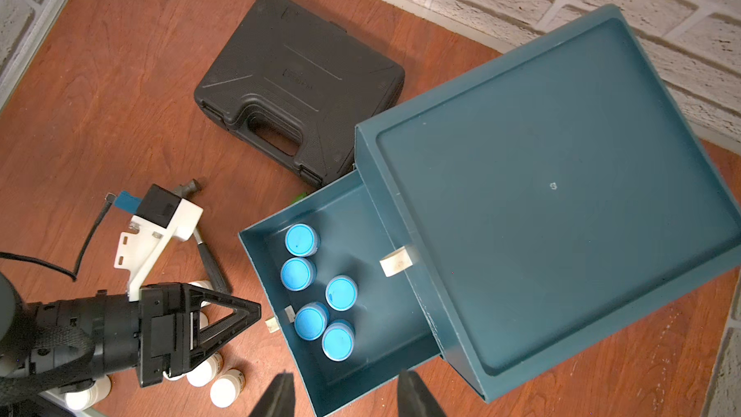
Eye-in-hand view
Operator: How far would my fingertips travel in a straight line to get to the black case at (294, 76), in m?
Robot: 0.366 m
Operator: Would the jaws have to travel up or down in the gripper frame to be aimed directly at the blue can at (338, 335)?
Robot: down
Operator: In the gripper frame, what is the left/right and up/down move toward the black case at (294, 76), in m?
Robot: 0.078 m left, then 0.098 m up
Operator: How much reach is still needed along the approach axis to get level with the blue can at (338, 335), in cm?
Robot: 15.2 cm
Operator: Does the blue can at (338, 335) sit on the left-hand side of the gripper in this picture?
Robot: yes
